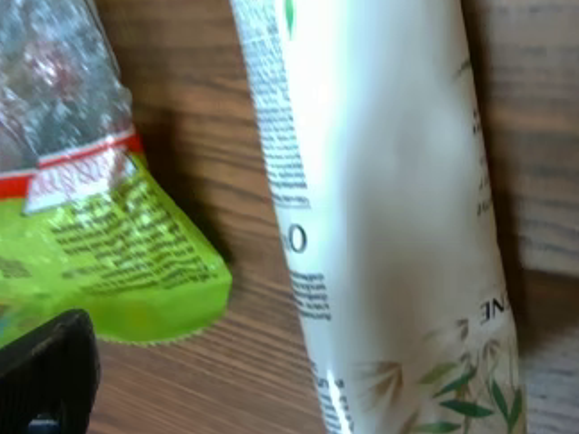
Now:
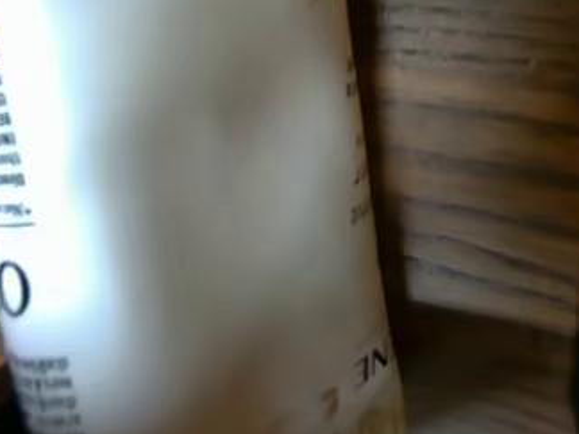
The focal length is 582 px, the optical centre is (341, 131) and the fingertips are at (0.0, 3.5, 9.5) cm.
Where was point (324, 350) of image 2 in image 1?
[458, 293]
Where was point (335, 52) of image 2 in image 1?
[465, 108]
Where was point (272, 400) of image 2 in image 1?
[426, 317]
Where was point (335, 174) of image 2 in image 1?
[464, 183]
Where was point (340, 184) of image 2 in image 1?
[468, 189]
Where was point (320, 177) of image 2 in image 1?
[454, 185]
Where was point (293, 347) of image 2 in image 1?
[438, 286]
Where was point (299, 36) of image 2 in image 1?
[443, 103]
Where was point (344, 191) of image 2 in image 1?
[471, 194]
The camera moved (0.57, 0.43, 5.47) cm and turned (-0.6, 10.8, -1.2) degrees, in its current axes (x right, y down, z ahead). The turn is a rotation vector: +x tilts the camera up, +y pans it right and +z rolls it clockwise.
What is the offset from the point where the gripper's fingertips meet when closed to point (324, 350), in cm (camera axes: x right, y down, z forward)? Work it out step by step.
In image 1: (458, 293)
Lens distortion: small
Corrected for the turn = (458, 293) rotated by (0.6, -10.8, 1.2) degrees = (343, 285)
Shift in y = 285 − 350 = -65 px
Pixels from centre = 285 − 131 = 154 px
Depth = (focal length × move down − pixels from centre × move ahead) / shift = (582 × 0.43 − 154 × 5.47) / (-65) = (250.26 − 842.38) / (-65) = -592.12 / (-65) = 9.1 cm
Right of the camera = (x − centre x) × depth / focal length = (324 − 341) × 9.1 / 582 = -0.3 cm
Down from the camera = (y − centre y) × depth / focal length = (350 − 131) × 9.1 / 582 = 3.4 cm
Offset = (right, down, depth) − fingertips = (-0.3, 3.4, 9.1) − (0.0, 3.5, 9.5) = (-0.3, -0.1, -0.4) cm
Between the fingers? yes
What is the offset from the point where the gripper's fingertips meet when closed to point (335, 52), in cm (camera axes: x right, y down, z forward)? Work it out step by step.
In image 1: (465, 108)
Lens distortion: small
Corrected for the turn = (465, 108) rotated by (0.6, -10.8, 1.2) degrees = (354, 104)
Shift in y = 104 − 52 = 52 px
Pixels from centre = 104 − 131 = -27 px
Depth = (focal length × move down − pixels from centre × move ahead) / shift = (582 × 0.43 − (-27) × 5.47) / 52 = (250.26 − (-147.69)) / 52 = 397.95 / 52 = 7.7 cm
Right of the camera = (x − centre x) × depth / focal length = (335 − 341) × 7.7 / 582 = -0.1 cm
Down from the camera = (y − centre y) × depth / focal length = (52 − 131) × 7.7 / 582 = -1.0 cm
Offset = (right, down, depth) − fingertips = (-0.1, -1.0, 7.7) − (0.0, 3.5, 9.5) = (-0.1, -4.5, -1.8) cm
Between the fingers? no
